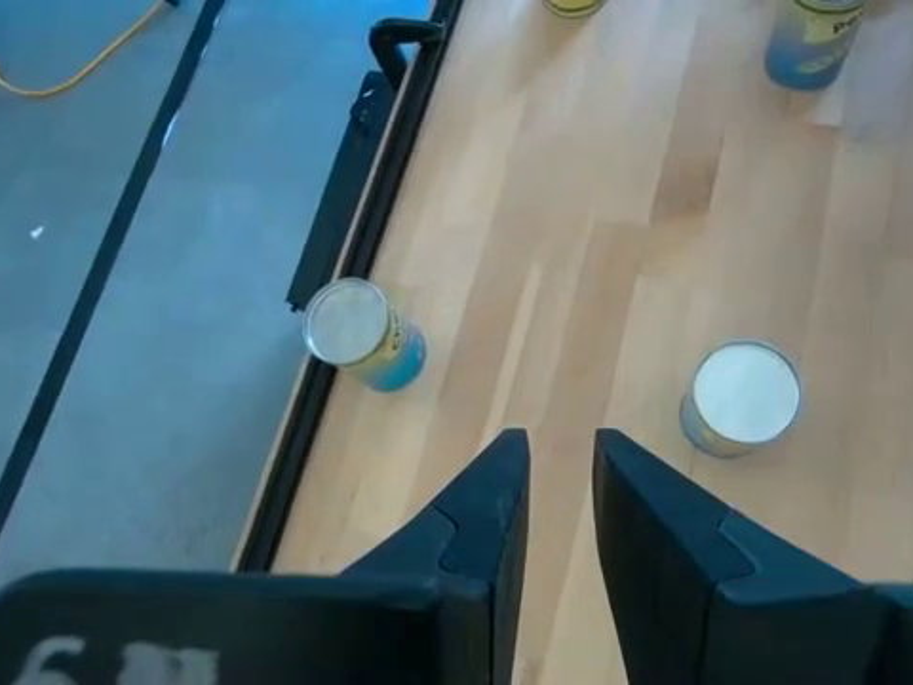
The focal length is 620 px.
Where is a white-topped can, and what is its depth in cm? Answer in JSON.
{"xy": [738, 410], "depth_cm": 39.6}
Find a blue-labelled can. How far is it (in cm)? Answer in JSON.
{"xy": [364, 339], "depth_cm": 45.5}
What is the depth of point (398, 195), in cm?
59.8
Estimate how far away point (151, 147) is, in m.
1.772
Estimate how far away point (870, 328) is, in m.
0.483
